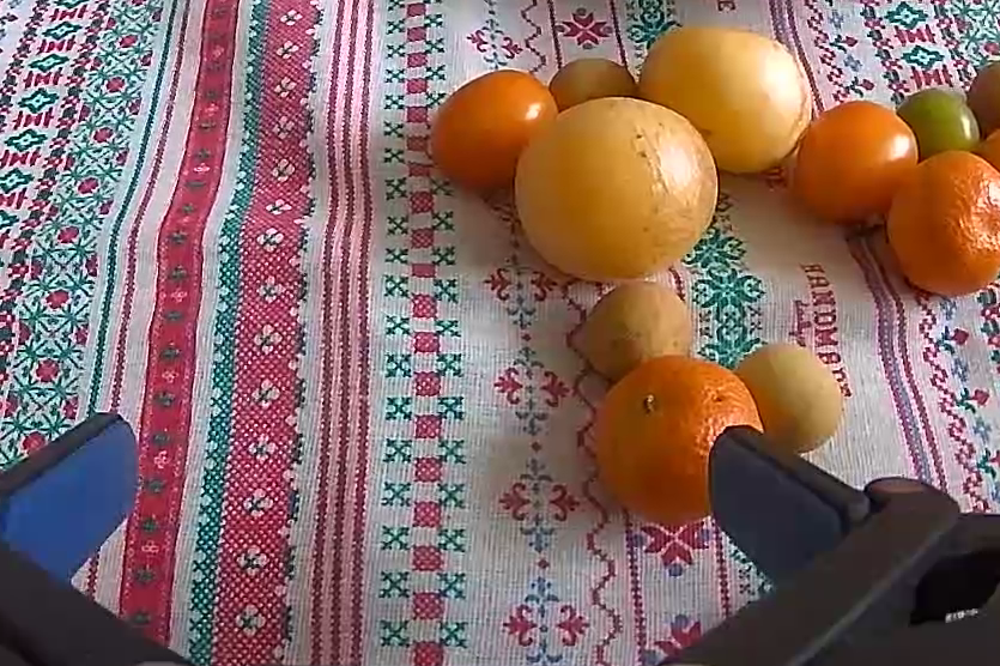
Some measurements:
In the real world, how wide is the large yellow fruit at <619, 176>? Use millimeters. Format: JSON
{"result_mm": 50}

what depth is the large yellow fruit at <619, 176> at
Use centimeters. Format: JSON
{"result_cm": 20.5}

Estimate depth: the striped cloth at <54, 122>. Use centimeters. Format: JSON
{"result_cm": 29.2}

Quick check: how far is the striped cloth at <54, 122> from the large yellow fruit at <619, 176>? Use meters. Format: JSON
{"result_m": 0.196}

